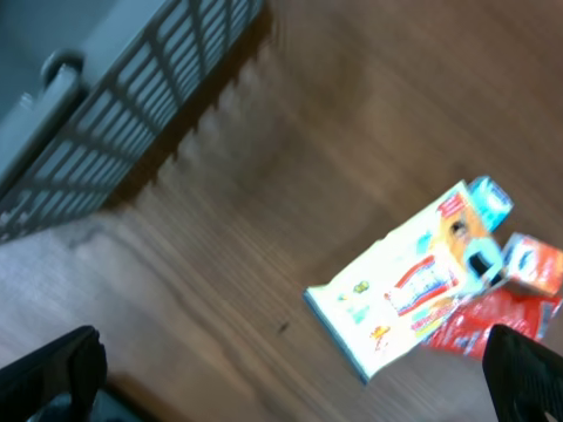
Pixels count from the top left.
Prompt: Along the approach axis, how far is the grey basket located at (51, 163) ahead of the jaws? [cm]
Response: 13.3 centimetres more.

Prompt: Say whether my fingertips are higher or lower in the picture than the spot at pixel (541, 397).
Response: The fingertips are higher in the picture.

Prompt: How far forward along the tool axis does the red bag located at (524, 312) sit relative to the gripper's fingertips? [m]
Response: Close to 0.275 metres.

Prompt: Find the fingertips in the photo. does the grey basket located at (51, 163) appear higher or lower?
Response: In the photo, the grey basket located at (51, 163) appears higher than the fingertips.

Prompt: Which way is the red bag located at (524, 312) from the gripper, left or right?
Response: It's right for the red bag located at (524, 312).

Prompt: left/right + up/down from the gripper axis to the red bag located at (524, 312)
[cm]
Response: It's 26.8 centimetres right and 22.7 centimetres down in the gripper's frame.

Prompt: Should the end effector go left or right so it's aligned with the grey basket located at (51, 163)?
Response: I'd say left.

